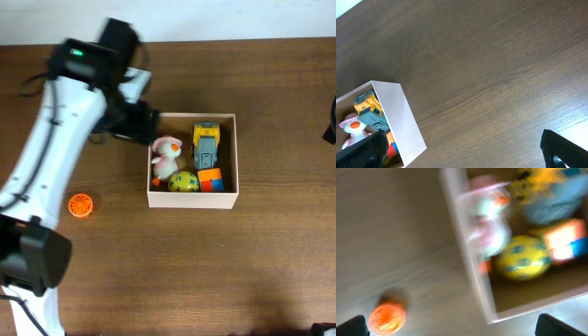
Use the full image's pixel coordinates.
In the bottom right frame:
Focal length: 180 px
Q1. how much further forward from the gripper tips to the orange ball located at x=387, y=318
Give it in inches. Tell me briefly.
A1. 5.5 inches in the pointing direction.

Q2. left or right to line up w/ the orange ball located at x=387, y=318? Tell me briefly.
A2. Should be left.

